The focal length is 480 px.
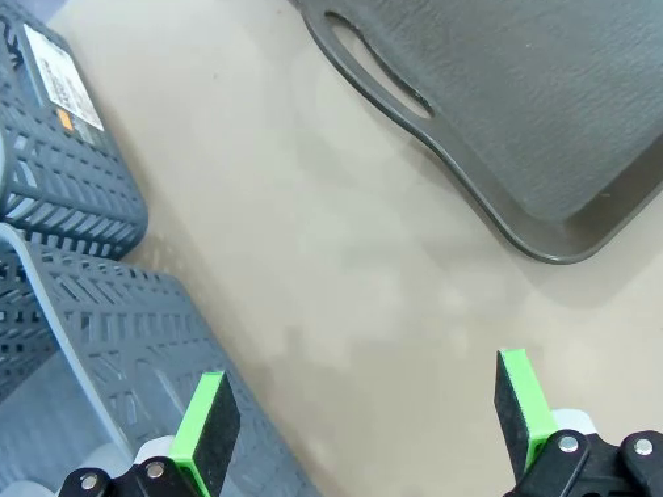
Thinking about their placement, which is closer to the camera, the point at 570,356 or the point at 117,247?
the point at 570,356

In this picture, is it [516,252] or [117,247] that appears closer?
[516,252]

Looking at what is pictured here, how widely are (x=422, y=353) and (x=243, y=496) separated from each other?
0.116m

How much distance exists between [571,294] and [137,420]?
8.25 inches

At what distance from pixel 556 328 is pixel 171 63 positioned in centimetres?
28.1

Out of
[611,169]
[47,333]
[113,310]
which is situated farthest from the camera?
[47,333]

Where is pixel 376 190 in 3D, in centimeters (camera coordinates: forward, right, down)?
(25.2, 2.4, -3.1)

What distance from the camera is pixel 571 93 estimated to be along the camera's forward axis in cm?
22.9

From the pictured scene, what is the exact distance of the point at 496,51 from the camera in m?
0.239

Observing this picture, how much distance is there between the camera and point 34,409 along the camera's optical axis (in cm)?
27.9

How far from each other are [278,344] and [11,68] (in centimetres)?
20.8

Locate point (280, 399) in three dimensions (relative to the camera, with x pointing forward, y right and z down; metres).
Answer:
(0.254, -0.028, 0.084)

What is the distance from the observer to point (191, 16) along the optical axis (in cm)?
28.6

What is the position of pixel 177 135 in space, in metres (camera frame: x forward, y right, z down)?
(0.280, -0.095, -0.070)

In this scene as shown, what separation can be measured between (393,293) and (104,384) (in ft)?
0.496

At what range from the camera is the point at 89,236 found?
22.7 cm

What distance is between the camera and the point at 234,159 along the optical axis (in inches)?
10.65

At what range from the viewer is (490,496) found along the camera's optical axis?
0.226 metres

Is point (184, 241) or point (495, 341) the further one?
point (184, 241)

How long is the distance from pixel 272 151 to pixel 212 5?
0.386 feet

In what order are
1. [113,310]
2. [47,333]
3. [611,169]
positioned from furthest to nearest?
[47,333] > [611,169] > [113,310]

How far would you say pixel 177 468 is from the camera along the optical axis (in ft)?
0.311

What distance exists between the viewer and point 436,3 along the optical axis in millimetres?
248
